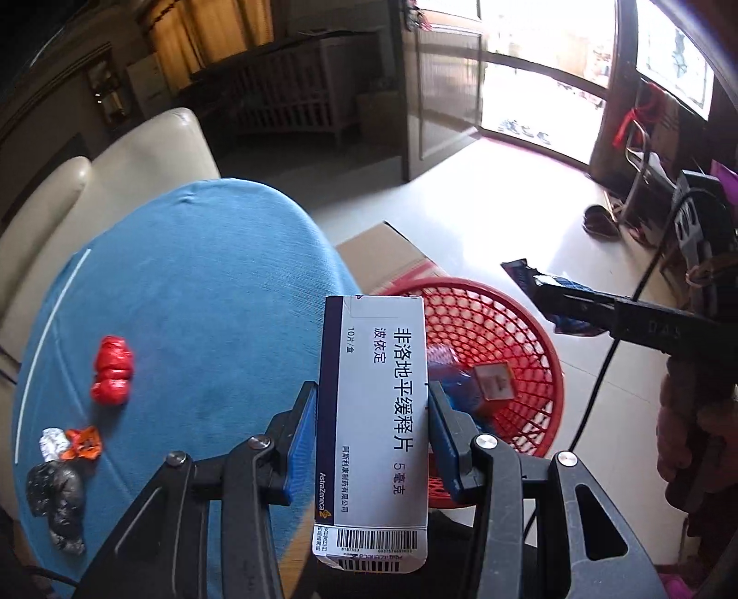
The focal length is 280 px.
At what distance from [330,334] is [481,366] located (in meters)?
0.233

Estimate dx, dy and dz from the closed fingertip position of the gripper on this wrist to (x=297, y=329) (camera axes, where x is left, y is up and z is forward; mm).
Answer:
(60, 24, 107)

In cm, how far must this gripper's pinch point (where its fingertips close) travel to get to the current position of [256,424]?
11.6

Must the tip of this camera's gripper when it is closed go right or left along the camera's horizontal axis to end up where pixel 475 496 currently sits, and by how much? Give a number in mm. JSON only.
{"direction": "right", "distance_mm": 30}

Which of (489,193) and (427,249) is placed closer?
(427,249)

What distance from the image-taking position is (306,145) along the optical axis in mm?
1818

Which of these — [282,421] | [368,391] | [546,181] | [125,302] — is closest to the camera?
[282,421]

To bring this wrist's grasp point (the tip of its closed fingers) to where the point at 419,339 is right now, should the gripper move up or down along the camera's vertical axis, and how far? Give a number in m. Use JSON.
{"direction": "up", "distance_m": 0.025}

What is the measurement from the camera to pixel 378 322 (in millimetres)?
124

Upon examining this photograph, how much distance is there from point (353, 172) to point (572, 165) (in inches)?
63.87

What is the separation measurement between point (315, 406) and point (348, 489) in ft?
0.119

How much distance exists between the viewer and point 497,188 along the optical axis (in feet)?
4.244

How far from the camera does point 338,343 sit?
4.73 inches

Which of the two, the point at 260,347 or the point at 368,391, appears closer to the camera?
the point at 368,391

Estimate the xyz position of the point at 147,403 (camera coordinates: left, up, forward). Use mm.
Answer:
(219, -86, 208)

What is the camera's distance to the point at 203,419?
0.648ft

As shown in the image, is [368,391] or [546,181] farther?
[546,181]

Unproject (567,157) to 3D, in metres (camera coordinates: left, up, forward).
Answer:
(-1.498, 1.199, 1.479)

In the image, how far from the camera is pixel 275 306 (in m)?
0.253

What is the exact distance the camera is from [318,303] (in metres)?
0.249

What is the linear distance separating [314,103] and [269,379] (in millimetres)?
1842

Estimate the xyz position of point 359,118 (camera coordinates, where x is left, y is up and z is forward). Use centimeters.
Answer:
(5.7, 131.4, 153.8)

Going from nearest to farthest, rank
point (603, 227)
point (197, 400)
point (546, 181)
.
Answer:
point (197, 400), point (603, 227), point (546, 181)

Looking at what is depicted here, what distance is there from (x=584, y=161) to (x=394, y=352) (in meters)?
2.464

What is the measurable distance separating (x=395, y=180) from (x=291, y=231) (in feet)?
4.195

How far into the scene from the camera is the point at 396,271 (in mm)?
490

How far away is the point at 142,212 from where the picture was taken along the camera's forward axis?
448 millimetres
